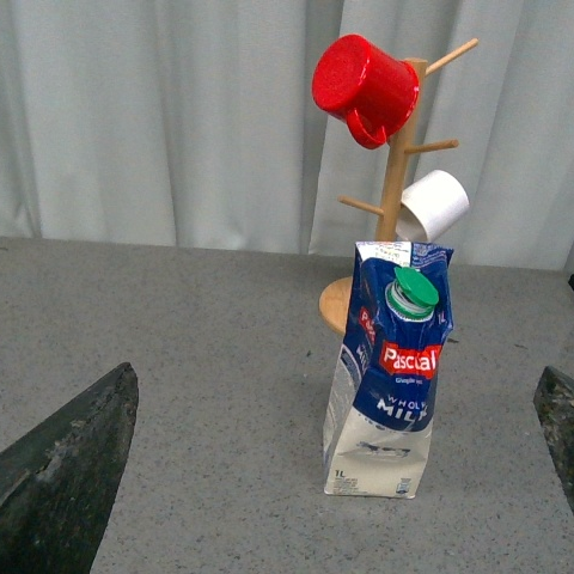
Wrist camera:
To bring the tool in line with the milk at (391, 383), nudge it right.
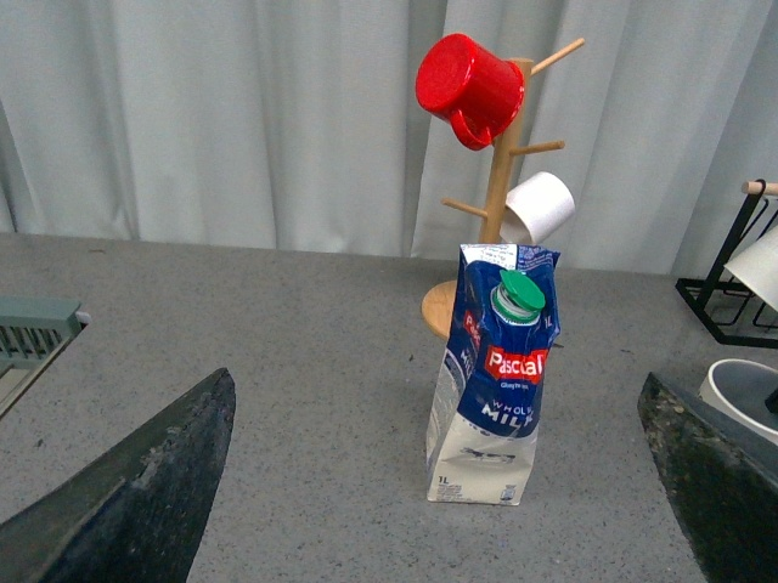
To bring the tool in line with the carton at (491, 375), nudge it right.
